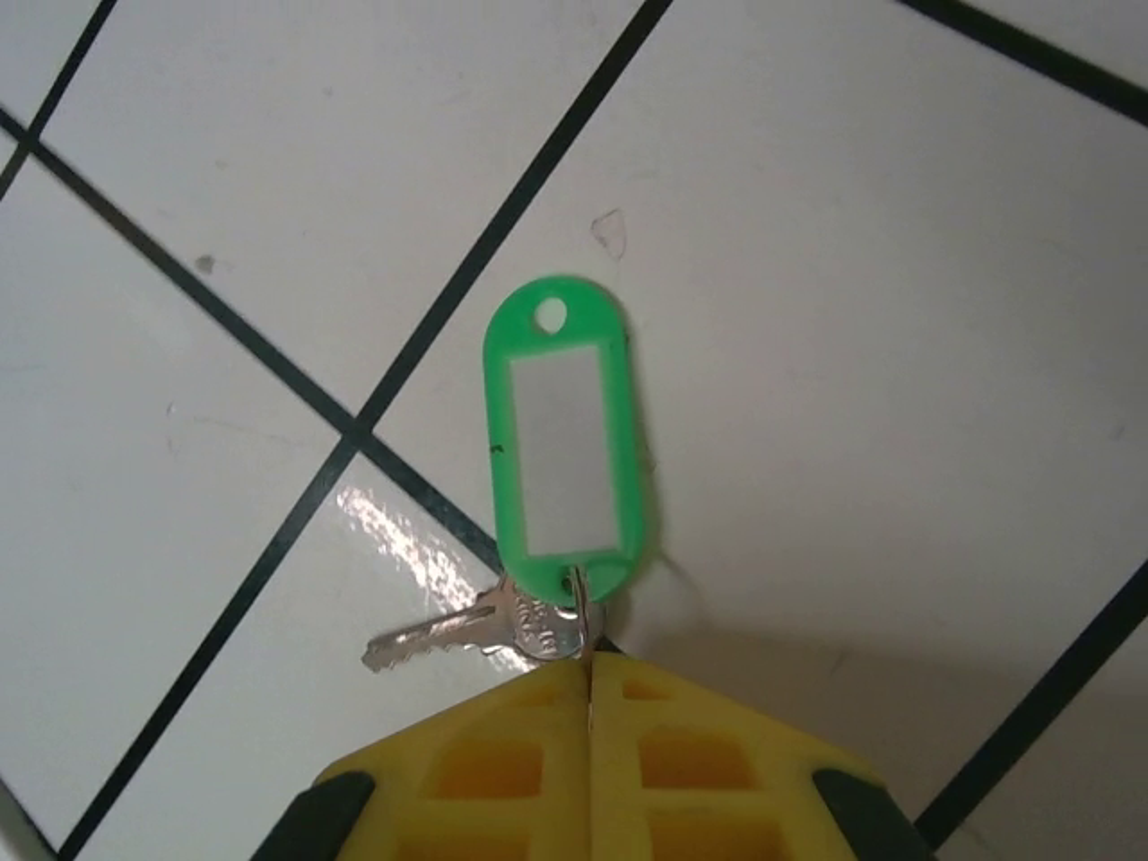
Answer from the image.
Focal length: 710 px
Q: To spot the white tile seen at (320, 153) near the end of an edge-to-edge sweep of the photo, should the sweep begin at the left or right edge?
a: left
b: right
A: b
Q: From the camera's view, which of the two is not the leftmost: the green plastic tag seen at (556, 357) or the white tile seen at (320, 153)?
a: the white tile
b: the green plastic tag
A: b
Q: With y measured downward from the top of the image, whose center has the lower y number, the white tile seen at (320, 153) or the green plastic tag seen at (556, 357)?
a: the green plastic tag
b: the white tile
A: b
